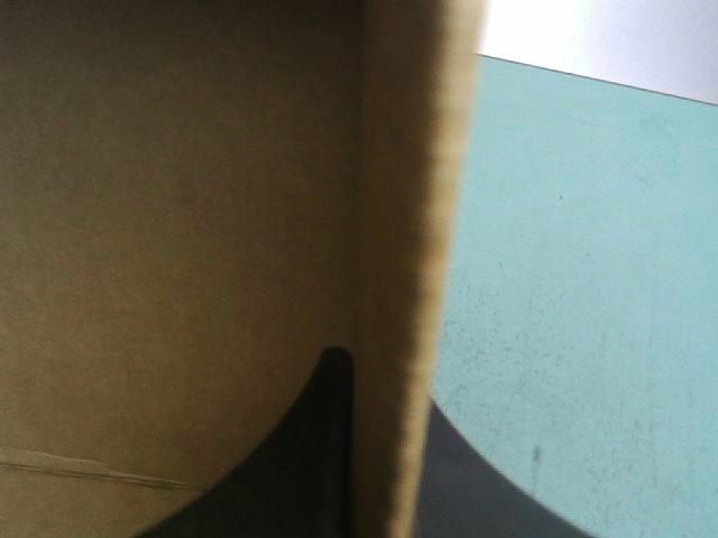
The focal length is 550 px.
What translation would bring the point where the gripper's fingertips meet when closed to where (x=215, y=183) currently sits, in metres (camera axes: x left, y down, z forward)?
(0.040, -0.048, 0.028)

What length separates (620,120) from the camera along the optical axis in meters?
0.527

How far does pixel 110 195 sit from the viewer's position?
15.2cm

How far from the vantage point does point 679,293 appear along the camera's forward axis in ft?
1.513

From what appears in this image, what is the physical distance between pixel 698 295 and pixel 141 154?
466 millimetres

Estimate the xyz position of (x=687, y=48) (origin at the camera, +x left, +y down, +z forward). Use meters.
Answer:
(-0.313, -0.185, 0.532)

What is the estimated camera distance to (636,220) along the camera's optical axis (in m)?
0.485

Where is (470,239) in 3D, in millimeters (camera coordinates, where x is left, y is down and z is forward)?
(-94, -3, 462)

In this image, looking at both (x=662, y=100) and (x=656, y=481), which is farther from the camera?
(x=662, y=100)

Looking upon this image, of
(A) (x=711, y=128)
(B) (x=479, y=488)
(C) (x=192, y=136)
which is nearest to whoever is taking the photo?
(B) (x=479, y=488)

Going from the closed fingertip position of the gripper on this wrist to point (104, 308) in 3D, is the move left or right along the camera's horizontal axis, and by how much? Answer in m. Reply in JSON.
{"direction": "left", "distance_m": 0.074}

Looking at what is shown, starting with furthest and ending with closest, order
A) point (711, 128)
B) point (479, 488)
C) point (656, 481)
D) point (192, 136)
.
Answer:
1. point (711, 128)
2. point (656, 481)
3. point (192, 136)
4. point (479, 488)

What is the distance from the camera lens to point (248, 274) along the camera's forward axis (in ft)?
0.513

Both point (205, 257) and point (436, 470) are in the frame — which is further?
point (205, 257)

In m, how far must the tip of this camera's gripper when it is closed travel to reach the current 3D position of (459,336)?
0.319

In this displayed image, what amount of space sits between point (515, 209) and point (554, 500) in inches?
8.92

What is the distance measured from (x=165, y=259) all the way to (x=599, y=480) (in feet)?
1.208

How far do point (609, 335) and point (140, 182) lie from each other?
0.398 metres

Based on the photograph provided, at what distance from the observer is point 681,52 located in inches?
21.01

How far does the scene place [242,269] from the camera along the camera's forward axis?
0.512 feet

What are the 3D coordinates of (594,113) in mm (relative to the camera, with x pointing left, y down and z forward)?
(-223, -122, 526)

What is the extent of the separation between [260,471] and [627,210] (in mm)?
487

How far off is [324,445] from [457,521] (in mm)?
24

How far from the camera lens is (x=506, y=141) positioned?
0.504 meters

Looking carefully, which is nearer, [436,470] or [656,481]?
[436,470]

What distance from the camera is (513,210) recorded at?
477mm

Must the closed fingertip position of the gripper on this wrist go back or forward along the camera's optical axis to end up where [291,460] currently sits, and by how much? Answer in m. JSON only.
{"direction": "back", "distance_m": 0.046}
